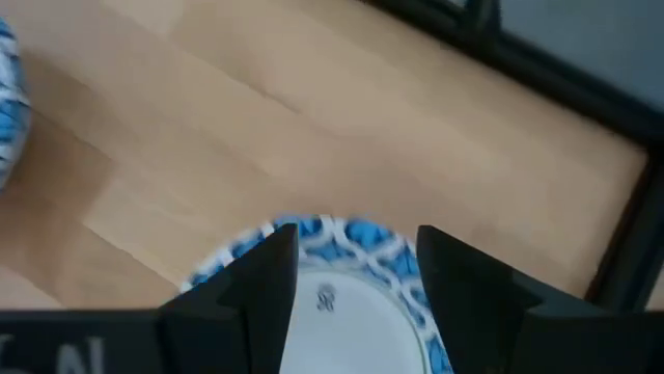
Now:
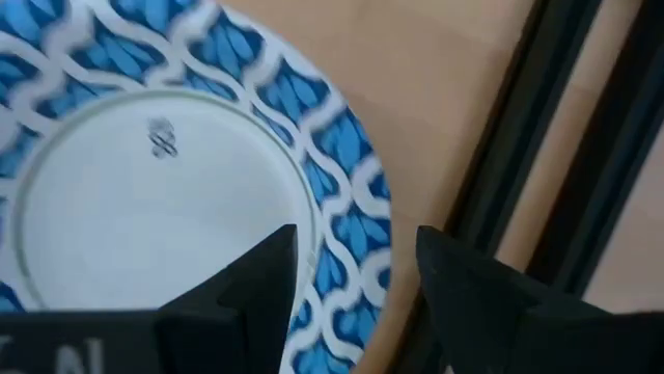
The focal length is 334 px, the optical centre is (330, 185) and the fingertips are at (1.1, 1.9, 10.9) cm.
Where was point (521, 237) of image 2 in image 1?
out of view
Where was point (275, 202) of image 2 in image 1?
[399, 359]
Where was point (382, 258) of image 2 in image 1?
out of view
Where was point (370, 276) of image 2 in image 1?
out of view
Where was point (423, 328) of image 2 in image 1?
out of view
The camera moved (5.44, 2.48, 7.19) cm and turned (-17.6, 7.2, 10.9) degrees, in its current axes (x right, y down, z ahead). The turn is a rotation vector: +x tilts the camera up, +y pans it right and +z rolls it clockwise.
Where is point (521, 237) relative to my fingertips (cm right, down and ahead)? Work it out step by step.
Match in image 1: out of view, so can't triangulate
Depth ≈ 17.2 cm
Right of the camera = (x - centre x) · depth / focal length = (521 - 330) · 17.2 / 334 = 9.8 cm
Down from the camera = (y - centre y) · depth / focal length = (237 - 185) · 17.2 / 334 = 2.7 cm
From the fingertips = (right, down, depth) - fingertips = (9.8, 2.7, 17.2) - (1.1, 1.9, 10.9) = (8.7, 0.8, 6.3) cm
Would the fingertips close on that exact spot? no
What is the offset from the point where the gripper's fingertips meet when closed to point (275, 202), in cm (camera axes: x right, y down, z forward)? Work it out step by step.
Match in image 1: (399, 359)
Lens distortion: small
With the camera's turn undone = (399, 359) rotated by (17.6, -7.2, -10.9) degrees = (370, 232)
Parallax in x = 370 - 275 = 95 px
Pixels from centre = 370 - 330 = 40 px
Depth = (focal length · move right - pixels from centre · move ahead) / parallax = (334 · 5.44 - 40 · 7.19) / 95 = (1816.96 - 287.6) / 95 = 1529.36 / 95 = 16.1 cm
Right of the camera = (x - centre x) · depth / focal length = (275 - 330) · 16.1 / 334 = -2.7 cm
Down from the camera = (y - centre y) · depth / focal length = (202 - 185) · 16.1 / 334 = 0.8 cm
From the fingertips = (right, down, depth) - fingertips = (-2.7, 0.8, 16.1) - (1.1, 1.9, 10.9) = (-3.8, -1.1, 5.2) cm
Would the fingertips close on that exact spot? no
